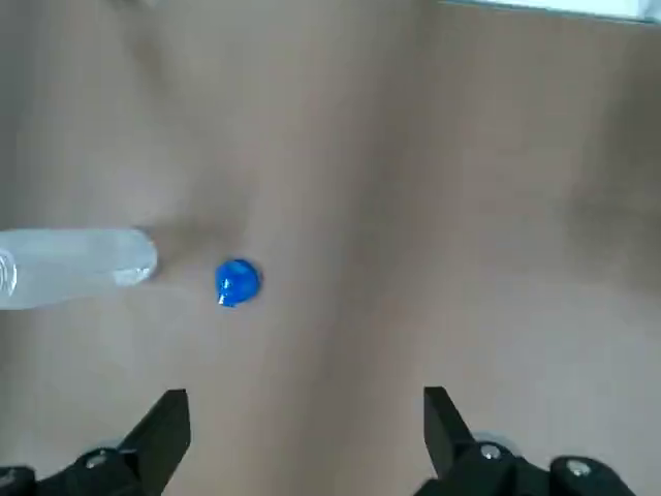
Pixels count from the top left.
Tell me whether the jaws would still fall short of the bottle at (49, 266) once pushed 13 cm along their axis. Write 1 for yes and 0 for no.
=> 1
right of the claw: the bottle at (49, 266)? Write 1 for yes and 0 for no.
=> 0
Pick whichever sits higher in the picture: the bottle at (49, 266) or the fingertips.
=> the bottle at (49, 266)
